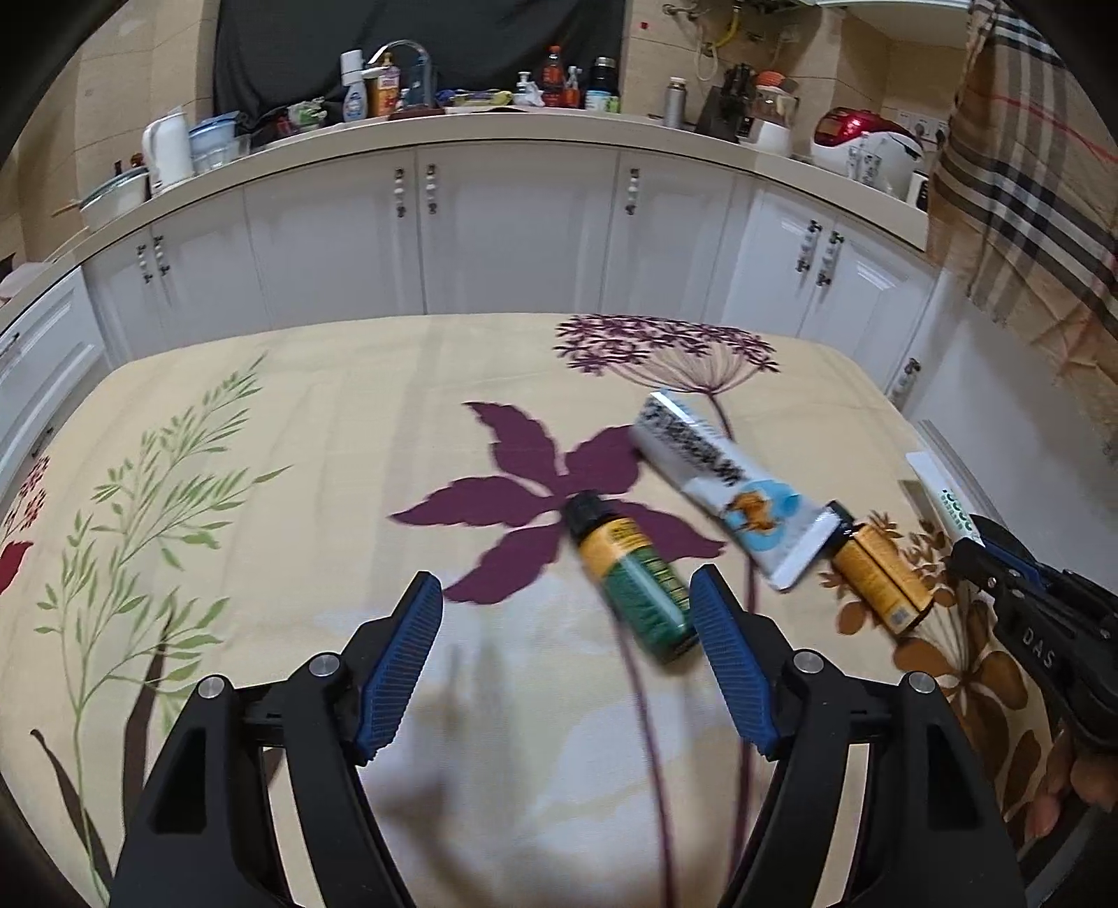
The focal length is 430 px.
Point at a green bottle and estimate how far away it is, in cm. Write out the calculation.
Location: (632, 584)
Edges: (602, 595), (657, 553)
Size in the image = sqrt((657 - 602)**2 + (595 - 553)**2) = 69 px
Real size ~ 2.4 cm
Depth = focal length * real size / size in the image = 430 * 2.4 / 69 = 15.0 cm
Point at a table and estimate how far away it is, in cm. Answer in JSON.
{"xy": [280, 448], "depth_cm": 19.2}
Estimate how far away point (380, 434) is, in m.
0.205
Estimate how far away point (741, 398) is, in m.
0.249
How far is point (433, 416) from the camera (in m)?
0.217
